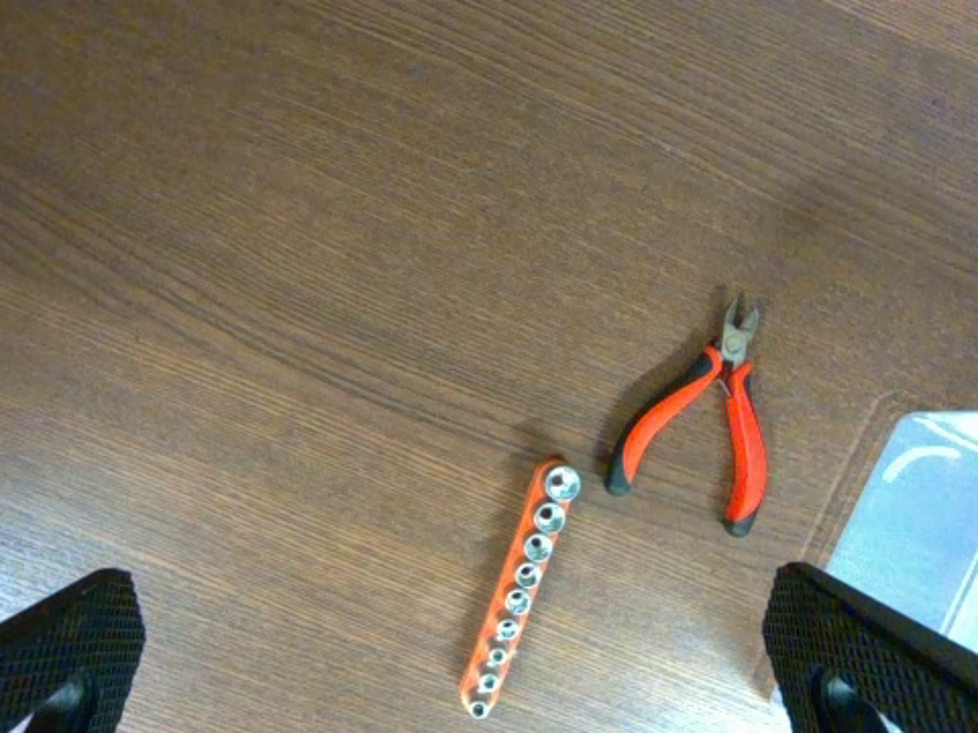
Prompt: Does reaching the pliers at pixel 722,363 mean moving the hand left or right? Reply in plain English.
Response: The side of the gripper that the pliers at pixel 722,363 is on is the right.

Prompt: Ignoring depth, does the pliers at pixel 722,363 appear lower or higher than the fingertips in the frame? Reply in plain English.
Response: The pliers at pixel 722,363 is higher in the frame.

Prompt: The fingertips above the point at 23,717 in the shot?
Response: Yes.

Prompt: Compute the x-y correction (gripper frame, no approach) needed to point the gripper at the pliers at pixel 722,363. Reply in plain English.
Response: Aligning the claw with the pliers at pixel 722,363 in the end effector's frame takes 12.5 cm to the right and 6.3 cm down.

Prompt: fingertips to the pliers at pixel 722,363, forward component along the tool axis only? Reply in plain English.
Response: For the fingertips to be even with the pliers at pixel 722,363, the arm must advance 21.1 cm.

